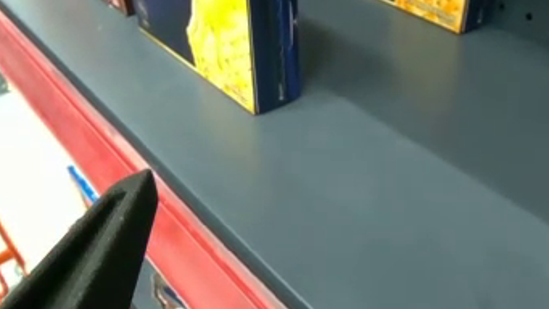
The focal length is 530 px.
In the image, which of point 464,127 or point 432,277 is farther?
point 464,127

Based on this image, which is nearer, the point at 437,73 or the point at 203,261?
the point at 203,261

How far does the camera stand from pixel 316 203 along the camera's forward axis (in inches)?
11.44

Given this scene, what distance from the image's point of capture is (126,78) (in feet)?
1.308

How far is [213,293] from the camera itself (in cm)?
28.1

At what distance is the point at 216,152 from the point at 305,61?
0.375 feet

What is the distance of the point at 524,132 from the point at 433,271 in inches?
5.07

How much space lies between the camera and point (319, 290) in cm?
24.5

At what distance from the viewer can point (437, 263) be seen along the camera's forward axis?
253mm

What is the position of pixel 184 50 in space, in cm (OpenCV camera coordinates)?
(-6.4, -7.5, 40.0)

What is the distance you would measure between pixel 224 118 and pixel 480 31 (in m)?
0.226

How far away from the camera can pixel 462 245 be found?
25.9cm

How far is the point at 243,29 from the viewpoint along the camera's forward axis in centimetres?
32.1

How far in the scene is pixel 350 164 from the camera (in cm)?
31.1

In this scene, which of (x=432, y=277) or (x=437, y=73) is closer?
(x=432, y=277)

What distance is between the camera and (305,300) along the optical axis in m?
0.241

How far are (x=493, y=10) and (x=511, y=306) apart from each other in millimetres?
287

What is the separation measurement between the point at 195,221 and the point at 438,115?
0.171 metres

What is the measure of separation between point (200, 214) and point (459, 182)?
0.482ft

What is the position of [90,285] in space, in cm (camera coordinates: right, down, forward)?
(-3.1, 2.2, 9.1)

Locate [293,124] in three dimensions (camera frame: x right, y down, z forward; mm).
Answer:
(13, -19, 344)
